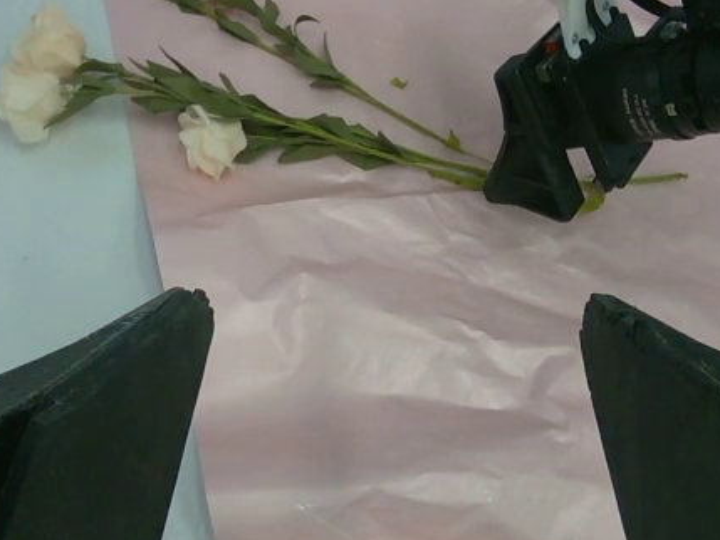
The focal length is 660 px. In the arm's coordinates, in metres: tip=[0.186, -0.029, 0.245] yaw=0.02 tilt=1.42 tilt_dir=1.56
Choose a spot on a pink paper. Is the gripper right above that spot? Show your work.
Pink paper: at (396, 426)
Spot straight below the gripper: (307, 483)
Offset right in the image ≈ 0.047 m
Offset up in the image ≈ 0.031 m
Image right, in the arm's axes = (cos(yaw), sin(yaw)) = (cos(0.02), sin(0.02)) = (1.000, 0.020)
Image up, in the arm's axes = (-sin(yaw), cos(yaw)) = (-0.020, 1.000)
Move = offset right * image right + offset up * image up = 0.047 * (1.000, 0.020) + 0.031 * (-0.020, 1.000) = (0.046, 0.032) m
Target = tip + move = (0.186, -0.029) + (0.046, 0.032) = (0.232, 0.003) m
Length of the move = sqrt(0.046^2 + 0.032^2) = 0.056 m
Lined up (within 0.02 m)? 0.056 >= 0.02, so no
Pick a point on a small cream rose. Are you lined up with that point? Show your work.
Small cream rose: at (213, 141)
Spot straight below the gripper: (307, 483)
Offset right in the image ≈ -0.073 m
Offset up in the image ≈ 0.196 m
Image right, in the arm's axes = (cos(yaw), sin(yaw)) = (cos(0.02), sin(0.02)) = (1.000, 0.020)
Image up, in the arm's axes = (-sin(yaw), cos(yaw)) = (-0.020, 1.000)
Move = offset right * image right + offset up * image up = -0.073 * (1.000, 0.020) + 0.196 * (-0.020, 1.000) = (-0.077, 0.195) m
Target = tip + move = (0.186, -0.029) + (-0.077, 0.195) = (0.109, 0.166) m
Length of the move = sqrt((-0.077)^2 + 0.195^2) = 0.210 m
Lined up (within 0.02 m)? 0.210 >= 0.02, so no
